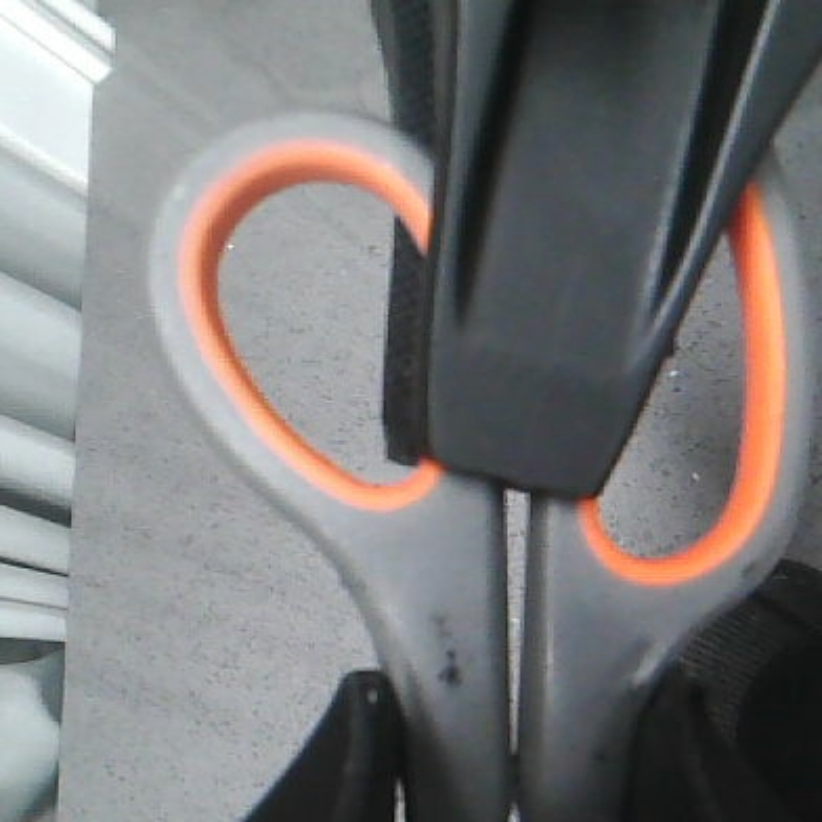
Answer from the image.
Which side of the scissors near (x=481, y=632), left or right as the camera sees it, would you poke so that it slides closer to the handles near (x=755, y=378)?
Left.
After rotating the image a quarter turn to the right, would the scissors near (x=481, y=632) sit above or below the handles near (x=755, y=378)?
Above.
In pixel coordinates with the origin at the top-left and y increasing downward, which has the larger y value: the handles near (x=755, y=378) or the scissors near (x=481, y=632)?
The scissors.
